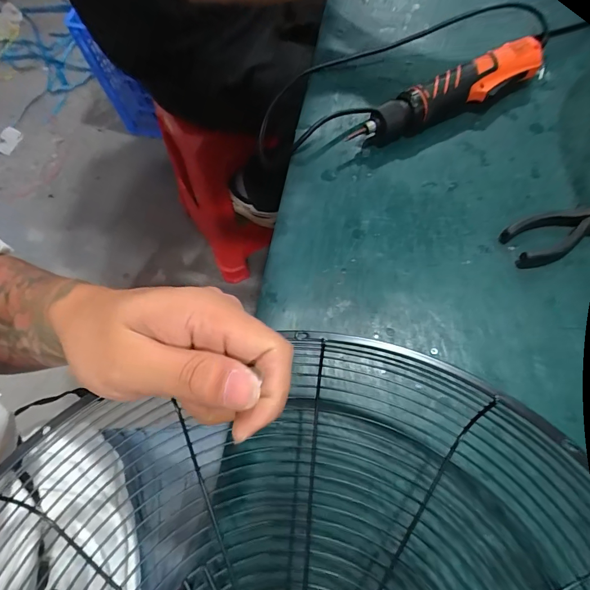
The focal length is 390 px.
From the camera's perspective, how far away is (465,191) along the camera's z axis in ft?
1.41

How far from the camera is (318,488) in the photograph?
0.31 meters

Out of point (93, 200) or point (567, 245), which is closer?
point (567, 245)

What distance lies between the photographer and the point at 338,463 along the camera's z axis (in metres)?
0.32

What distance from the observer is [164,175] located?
158.0cm

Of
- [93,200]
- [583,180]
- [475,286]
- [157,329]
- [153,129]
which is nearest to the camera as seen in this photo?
[157,329]

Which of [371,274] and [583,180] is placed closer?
[371,274]

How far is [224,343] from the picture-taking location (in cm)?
18.7

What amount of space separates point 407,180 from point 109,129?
148.0 cm

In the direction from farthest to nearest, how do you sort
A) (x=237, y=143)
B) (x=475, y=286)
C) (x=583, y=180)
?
(x=237, y=143) → (x=583, y=180) → (x=475, y=286)

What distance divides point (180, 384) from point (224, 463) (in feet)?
0.58

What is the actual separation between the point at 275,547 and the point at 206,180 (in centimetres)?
82.4

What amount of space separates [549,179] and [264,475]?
1.414ft

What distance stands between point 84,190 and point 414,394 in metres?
1.91

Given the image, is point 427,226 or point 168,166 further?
point 168,166

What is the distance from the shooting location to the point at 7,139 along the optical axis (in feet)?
5.57

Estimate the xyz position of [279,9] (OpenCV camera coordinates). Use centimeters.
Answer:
(-2.6, -47.2, 64.8)

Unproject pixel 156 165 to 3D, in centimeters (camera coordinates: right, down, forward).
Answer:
(-55.2, -51.4, 155.7)

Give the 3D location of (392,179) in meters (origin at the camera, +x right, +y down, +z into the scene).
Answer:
(0.108, -0.128, 0.434)

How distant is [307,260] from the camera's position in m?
0.40

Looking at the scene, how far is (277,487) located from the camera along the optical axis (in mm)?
312

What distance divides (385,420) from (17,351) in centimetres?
30.0

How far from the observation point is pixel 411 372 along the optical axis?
324 millimetres
